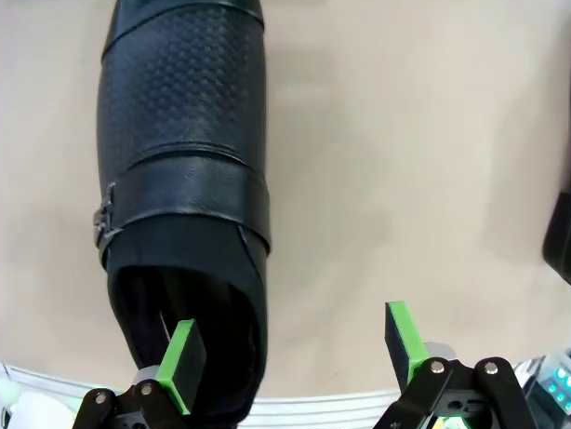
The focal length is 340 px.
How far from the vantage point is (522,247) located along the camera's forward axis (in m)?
0.256

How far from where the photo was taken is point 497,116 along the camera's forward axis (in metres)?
0.211

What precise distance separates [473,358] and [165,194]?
0.342 m

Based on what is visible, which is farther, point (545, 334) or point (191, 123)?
point (545, 334)

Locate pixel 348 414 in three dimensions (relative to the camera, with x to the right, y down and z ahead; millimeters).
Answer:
(105, 334, 491)

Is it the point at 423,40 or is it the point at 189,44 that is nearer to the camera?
the point at 189,44

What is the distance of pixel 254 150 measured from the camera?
0.446 feet

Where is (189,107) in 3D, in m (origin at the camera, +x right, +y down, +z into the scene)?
(-0.038, -0.042, 0.126)

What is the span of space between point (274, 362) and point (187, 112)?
0.677ft

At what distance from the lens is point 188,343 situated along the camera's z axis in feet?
0.379

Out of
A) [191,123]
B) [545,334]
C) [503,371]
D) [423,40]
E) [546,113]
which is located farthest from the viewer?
[545,334]

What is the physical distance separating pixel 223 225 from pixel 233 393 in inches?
3.34

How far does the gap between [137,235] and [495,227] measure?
10.30 inches

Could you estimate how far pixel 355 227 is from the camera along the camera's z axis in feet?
0.734

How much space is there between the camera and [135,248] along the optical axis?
10.6 centimetres

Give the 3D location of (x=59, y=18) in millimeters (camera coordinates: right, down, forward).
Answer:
(-139, -122, 149)

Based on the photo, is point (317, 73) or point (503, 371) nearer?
point (503, 371)

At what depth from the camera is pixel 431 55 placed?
19.1cm

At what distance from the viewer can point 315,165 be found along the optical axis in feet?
0.675

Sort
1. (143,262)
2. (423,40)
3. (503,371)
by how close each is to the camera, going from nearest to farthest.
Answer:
(503,371) < (143,262) < (423,40)

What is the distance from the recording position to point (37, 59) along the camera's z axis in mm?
155

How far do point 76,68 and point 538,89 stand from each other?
336mm
